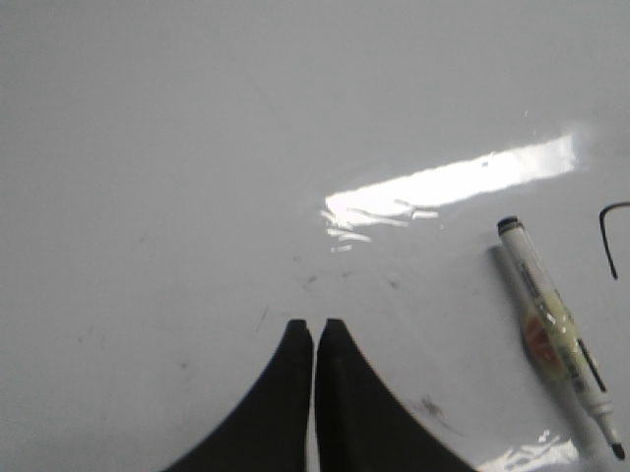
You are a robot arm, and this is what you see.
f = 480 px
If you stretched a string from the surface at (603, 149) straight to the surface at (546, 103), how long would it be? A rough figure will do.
around 5 centimetres
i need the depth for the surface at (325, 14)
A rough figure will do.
around 41 centimetres
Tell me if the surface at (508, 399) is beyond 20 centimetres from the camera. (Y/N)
Y
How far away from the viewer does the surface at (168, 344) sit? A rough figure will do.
around 29 centimetres
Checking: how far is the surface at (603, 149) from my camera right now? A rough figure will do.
around 33 centimetres
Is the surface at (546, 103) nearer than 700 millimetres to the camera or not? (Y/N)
Y
